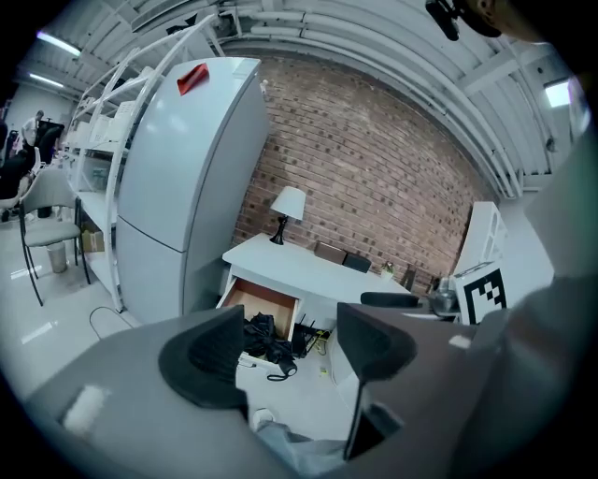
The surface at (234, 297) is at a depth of 59.7 cm.
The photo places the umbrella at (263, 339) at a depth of 40.6 cm.
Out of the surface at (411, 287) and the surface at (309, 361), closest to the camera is the surface at (309, 361).
